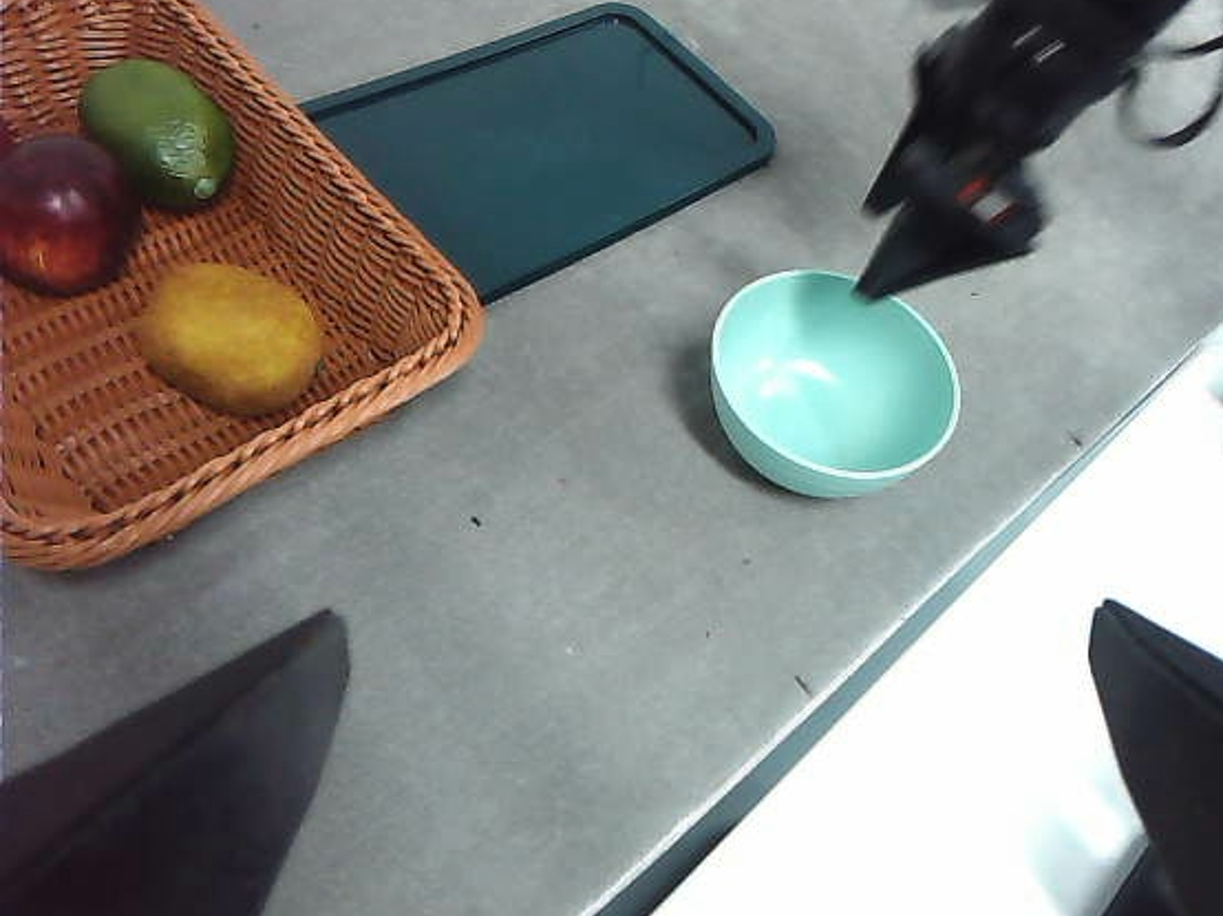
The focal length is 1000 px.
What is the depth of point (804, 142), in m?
0.64
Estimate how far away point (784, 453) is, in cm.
44.8
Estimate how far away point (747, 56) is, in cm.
67.9
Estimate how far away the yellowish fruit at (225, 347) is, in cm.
40.8
